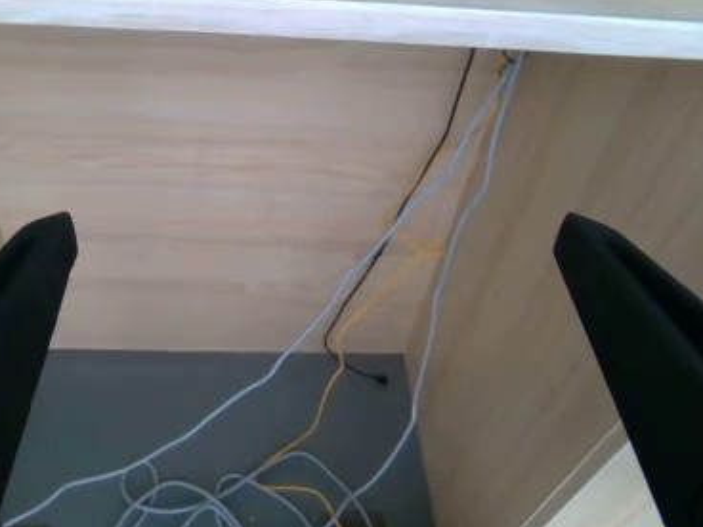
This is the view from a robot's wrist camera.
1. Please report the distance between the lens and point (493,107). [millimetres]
878 millimetres.
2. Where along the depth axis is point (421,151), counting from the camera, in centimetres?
95.8 centimetres.
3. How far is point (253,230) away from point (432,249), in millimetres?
302 millimetres.
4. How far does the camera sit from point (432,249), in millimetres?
1098 millimetres.
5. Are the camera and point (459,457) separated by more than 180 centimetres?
No.
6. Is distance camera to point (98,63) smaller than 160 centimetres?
Yes.
